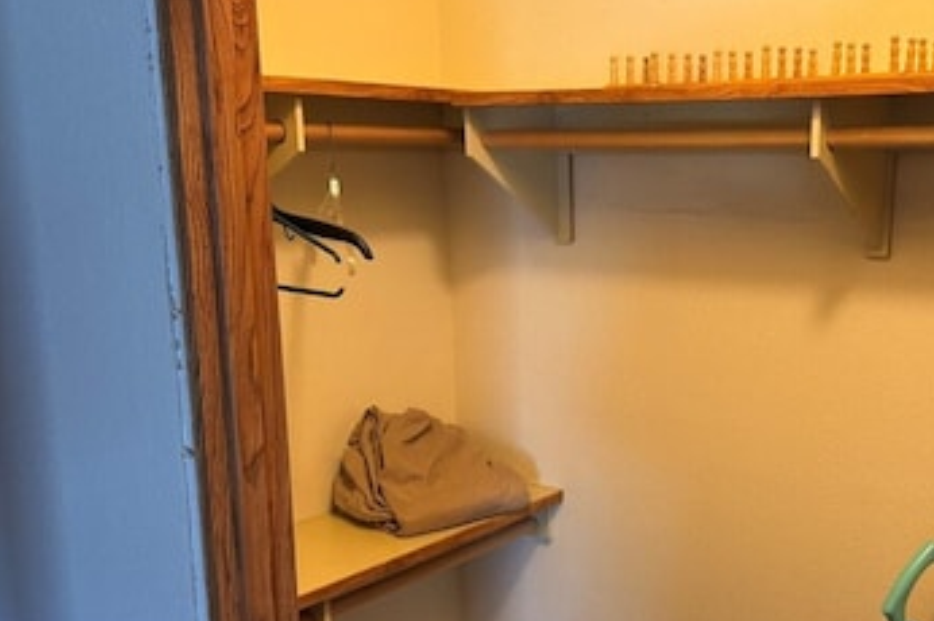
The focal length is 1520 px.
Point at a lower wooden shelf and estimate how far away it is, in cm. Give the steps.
Position in the image: (392, 557)
Opposite edges: (298, 584), (560, 500)
Apparent size = √((560 - 298)² + (584 - 500)²) = 275 px
True size ≈ 46.0 cm
Depth = focal length × true size / apparent size = 1520 × 46.0 / 275 = 254.3 cm
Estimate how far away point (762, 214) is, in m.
2.559
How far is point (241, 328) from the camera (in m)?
1.469
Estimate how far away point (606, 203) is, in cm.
271.9
